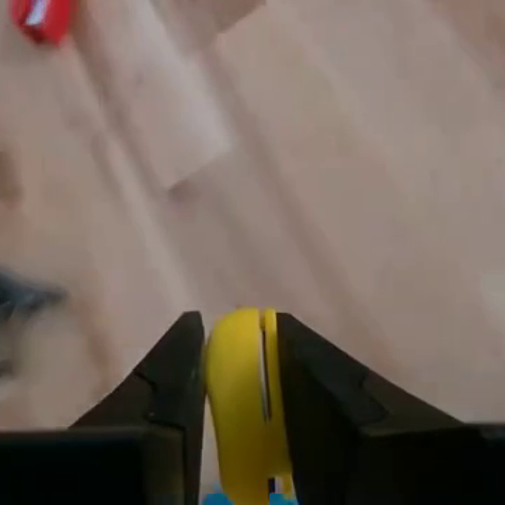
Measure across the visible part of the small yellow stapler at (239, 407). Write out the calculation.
Actual span ≈ 1.3 cm
Edge pixels: (212, 410), (282, 404)
Span in pixels = √((282 − 212)² + (410 − 404)²) = 70 px
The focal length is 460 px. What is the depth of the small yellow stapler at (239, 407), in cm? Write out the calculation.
Depth = focal length × actual span / span in pixels = 460 × 1.3 / 70 = 8.5 cm
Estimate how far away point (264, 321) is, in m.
0.099
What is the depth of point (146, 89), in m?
0.206
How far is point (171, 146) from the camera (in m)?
0.195
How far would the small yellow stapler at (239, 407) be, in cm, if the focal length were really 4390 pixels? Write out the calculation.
Depth = focal length × actual span / span in pixels = 4390 × 1.3 / 70 = 81.5 cm
